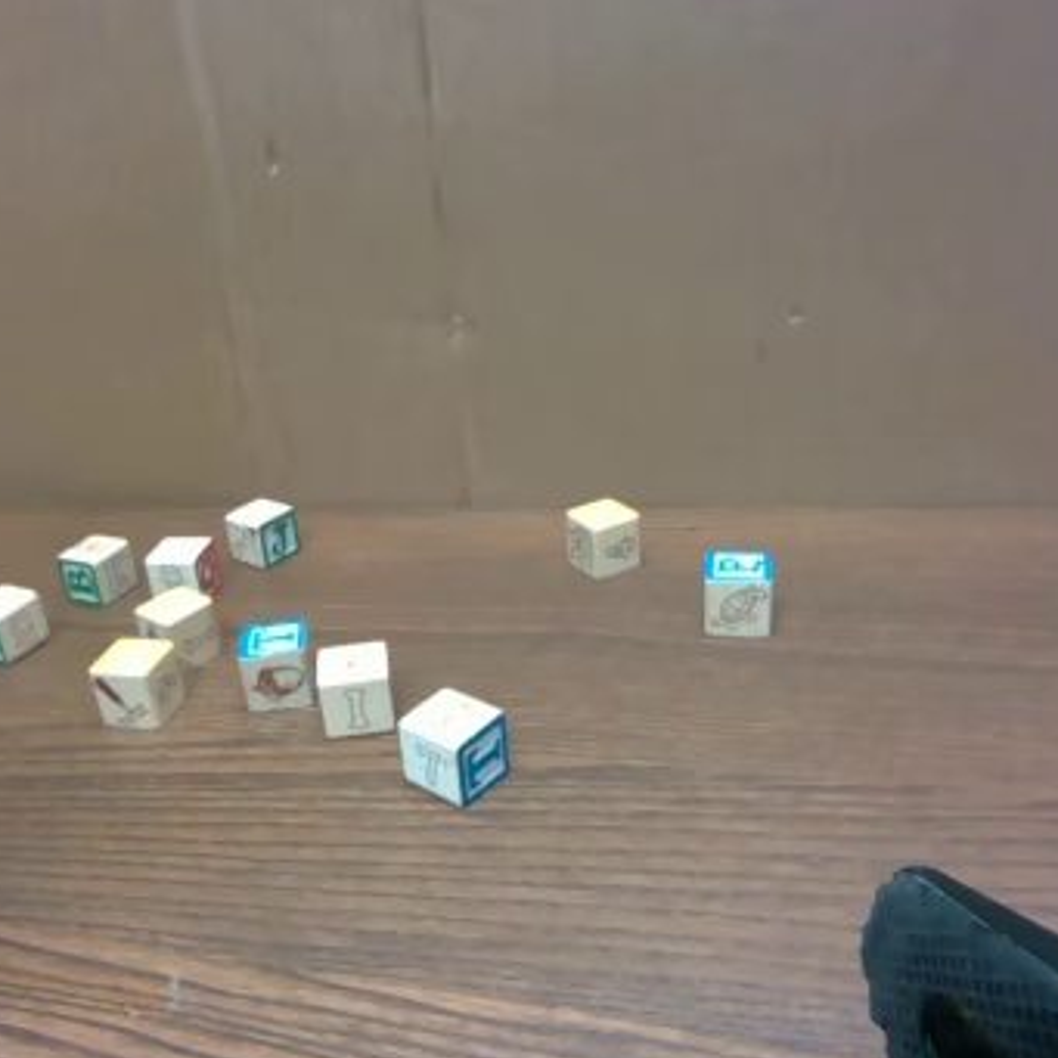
Of the right or left border of the picture, which does the pale cube near (x=138, y=671) sit nearer to? left
If this photo were mirrored horizontally, which would appear on the left, the pale cube near (x=138, y=671) or the white cube near (x=352, y=668)? the white cube
